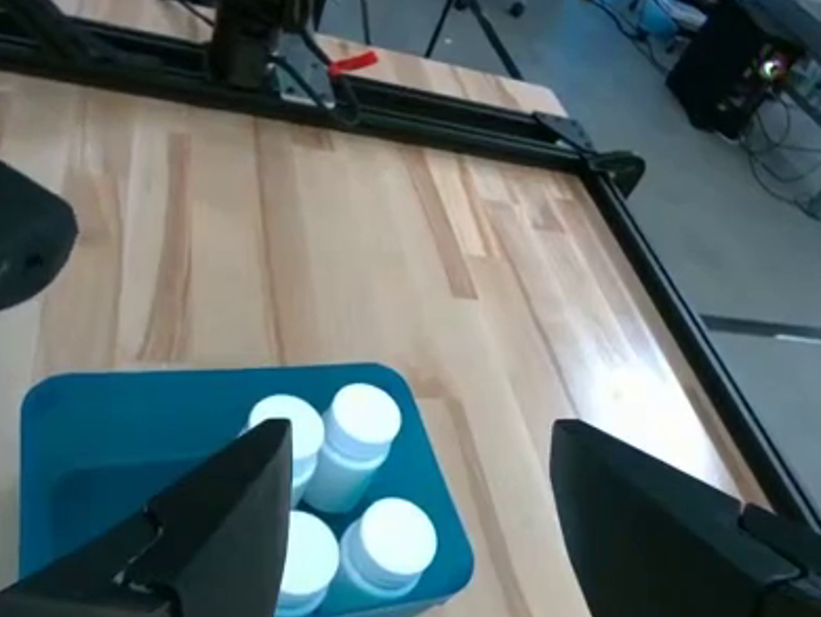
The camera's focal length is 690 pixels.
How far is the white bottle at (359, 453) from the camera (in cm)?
35.0
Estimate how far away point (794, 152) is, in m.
3.417
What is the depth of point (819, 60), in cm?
300.8
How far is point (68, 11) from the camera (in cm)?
61.0
